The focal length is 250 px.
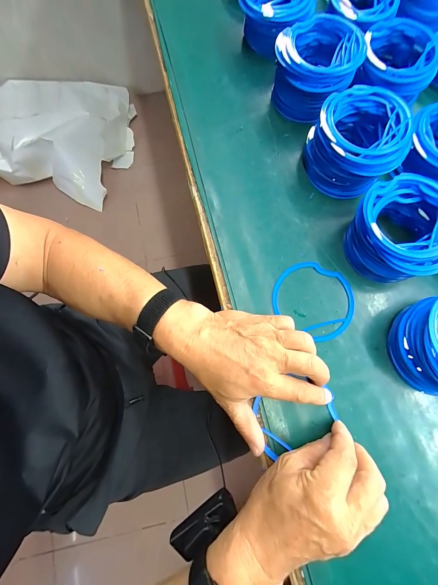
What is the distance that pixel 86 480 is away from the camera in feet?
1.269

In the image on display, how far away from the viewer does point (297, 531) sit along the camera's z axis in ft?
0.647

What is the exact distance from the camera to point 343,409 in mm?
276

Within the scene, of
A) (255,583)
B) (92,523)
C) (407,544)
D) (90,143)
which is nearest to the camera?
(255,583)

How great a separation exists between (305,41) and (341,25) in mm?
44

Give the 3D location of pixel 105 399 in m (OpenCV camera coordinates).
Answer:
(-0.183, 0.174, 0.410)

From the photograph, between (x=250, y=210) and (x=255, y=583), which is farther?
(x=250, y=210)

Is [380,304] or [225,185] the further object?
[225,185]

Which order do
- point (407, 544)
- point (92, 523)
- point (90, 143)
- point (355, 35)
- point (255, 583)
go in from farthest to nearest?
point (90, 143) > point (92, 523) > point (355, 35) > point (407, 544) > point (255, 583)

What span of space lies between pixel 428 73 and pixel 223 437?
669 millimetres

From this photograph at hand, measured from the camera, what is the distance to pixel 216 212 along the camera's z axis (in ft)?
1.095

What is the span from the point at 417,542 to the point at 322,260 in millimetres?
295

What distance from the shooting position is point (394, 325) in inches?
11.39

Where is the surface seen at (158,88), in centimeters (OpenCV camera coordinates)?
(-29.5, -100.0, 124.1)

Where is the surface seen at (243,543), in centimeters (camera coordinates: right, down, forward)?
(2.0, 20.8, 21.0)

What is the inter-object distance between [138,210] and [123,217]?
0.273 ft

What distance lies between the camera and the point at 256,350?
24.8cm

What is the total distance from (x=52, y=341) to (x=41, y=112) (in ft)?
4.273

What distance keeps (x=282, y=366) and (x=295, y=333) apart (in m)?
0.036

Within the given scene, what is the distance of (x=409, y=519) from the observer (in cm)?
24.9

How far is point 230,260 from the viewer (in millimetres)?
317

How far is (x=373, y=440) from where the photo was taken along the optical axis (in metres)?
0.267
